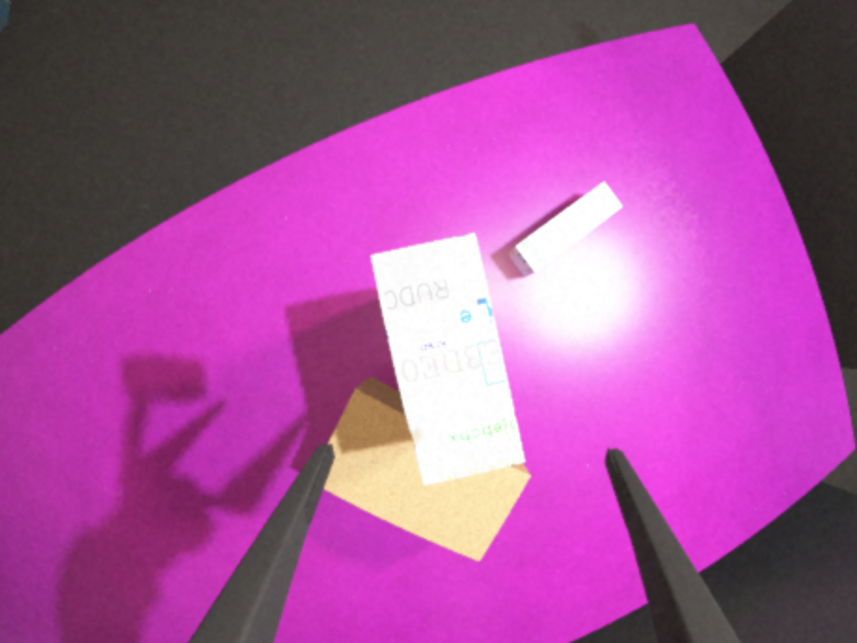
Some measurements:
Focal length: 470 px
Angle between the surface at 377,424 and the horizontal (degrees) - 0°
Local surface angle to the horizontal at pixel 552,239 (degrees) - 0°
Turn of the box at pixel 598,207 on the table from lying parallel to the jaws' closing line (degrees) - 38°
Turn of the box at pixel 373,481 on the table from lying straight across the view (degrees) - 28°
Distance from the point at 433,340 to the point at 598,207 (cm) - 23.9 centimeters
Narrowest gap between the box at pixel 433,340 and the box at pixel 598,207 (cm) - 5.2 centimeters
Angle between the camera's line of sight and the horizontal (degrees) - 89°
